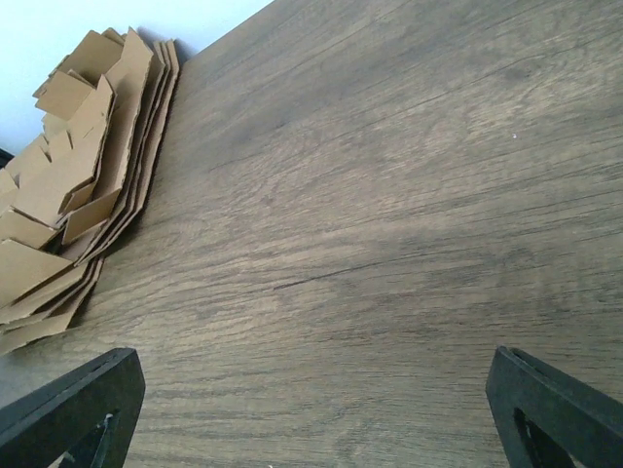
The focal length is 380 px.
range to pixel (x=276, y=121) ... 343mm.
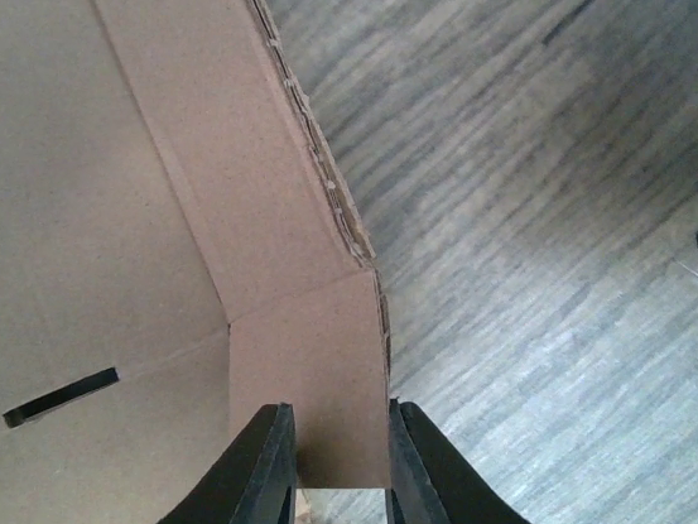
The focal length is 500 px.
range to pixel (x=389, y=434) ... 87mm.
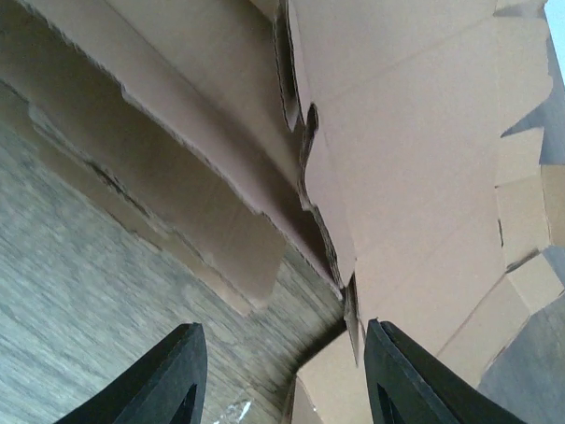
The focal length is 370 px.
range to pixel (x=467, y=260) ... 305mm.
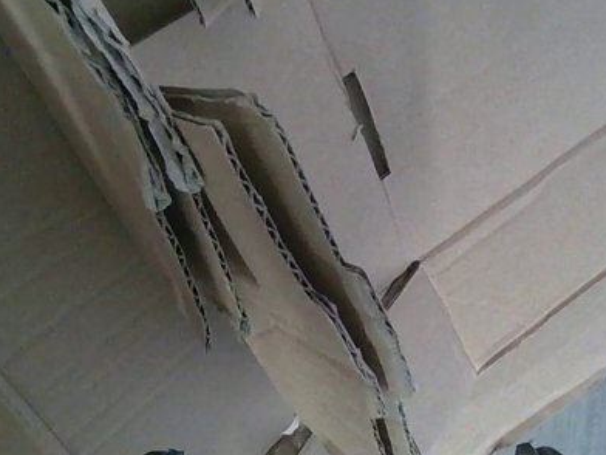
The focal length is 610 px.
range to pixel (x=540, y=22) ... 171mm.
